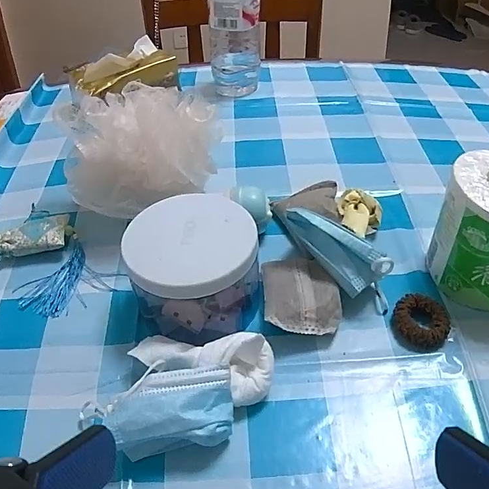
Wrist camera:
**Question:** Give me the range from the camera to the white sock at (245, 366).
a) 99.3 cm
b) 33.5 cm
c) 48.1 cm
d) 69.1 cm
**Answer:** b)

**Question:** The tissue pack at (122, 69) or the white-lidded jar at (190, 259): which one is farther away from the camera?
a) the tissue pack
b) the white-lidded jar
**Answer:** a)

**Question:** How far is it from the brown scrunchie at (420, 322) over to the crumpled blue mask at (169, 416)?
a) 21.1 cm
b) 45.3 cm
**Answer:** a)

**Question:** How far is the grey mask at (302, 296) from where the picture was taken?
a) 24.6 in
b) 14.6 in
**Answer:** b)

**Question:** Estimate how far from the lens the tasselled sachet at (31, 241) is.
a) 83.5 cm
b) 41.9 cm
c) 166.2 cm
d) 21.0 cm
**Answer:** b)

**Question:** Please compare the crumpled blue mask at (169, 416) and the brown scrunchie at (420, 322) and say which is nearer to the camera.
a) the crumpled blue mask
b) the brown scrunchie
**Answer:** a)

